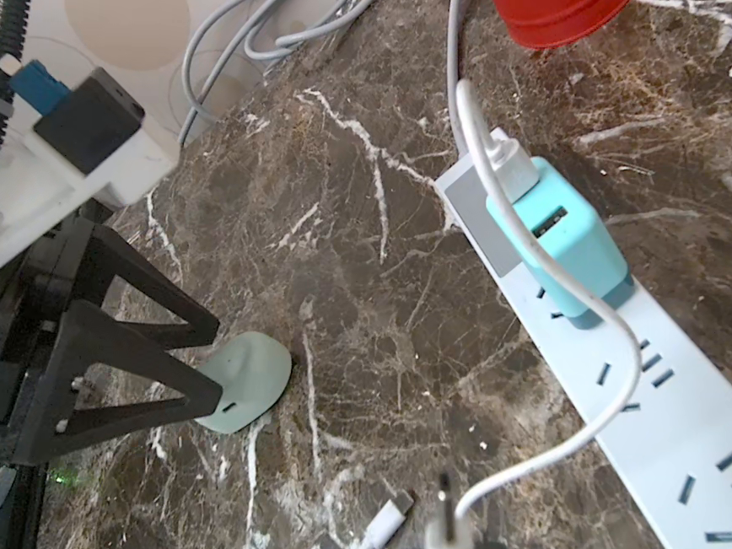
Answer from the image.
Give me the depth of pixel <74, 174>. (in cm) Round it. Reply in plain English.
The estimated depth of pixel <74, 174> from the camera is 23 cm.

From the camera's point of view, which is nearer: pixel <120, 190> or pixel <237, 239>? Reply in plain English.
In this photo, of pixel <120, 190> and pixel <237, 239>, the one closer to the camera is pixel <120, 190>.

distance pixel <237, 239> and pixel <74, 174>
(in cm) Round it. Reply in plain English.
The straight-line distance between pixel <237, 239> and pixel <74, 174> is 22 cm.

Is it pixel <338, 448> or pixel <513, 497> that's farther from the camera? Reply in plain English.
Of pixel <338, 448> and pixel <513, 497>, the more distant from the viewpoint is pixel <338, 448>.

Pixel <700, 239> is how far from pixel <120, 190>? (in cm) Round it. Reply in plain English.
A straight line from pixel <120, 190> to pixel <700, 239> would be 23 cm long.

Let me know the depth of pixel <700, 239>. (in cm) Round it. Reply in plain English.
The image puts pixel <700, 239> at a depth of 21 cm.

